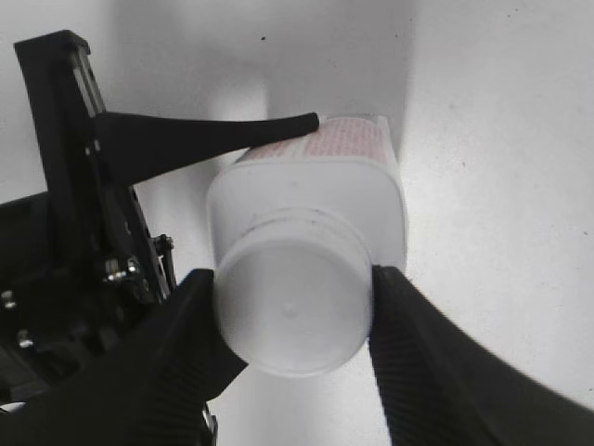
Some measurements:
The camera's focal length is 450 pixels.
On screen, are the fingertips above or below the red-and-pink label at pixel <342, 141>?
In the picture, the fingertips are below the red-and-pink label at pixel <342, 141>.
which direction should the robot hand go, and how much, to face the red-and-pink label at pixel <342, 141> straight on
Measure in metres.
The sideways and vertical offset from the gripper's axis to the red-and-pink label at pixel <342, 141> is 0.015 m to the right and 0.034 m up.
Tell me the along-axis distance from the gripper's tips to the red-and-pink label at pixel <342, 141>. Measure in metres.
The fingertips would come level with the red-and-pink label at pixel <342, 141> after a forward move of 0.034 m.
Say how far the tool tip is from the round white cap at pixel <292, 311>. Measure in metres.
Straight-line range from the fingertips to the round white cap at pixel <292, 311>: 0.016 m.
